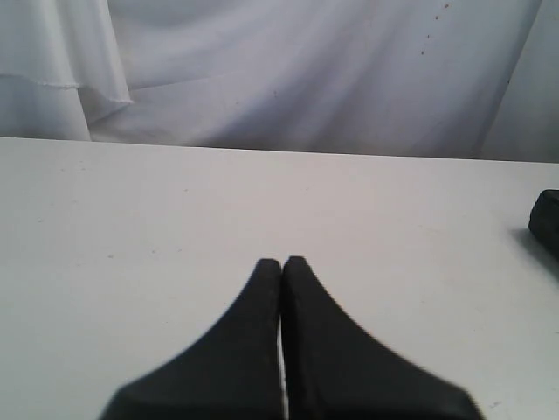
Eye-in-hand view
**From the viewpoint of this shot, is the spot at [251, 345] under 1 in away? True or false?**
false

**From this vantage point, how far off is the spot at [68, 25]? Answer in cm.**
76.1

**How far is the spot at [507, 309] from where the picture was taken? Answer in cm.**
40.8

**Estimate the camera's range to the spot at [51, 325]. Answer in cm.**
36.5

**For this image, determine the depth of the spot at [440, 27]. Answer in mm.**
819

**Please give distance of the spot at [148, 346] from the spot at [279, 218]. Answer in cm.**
22.9

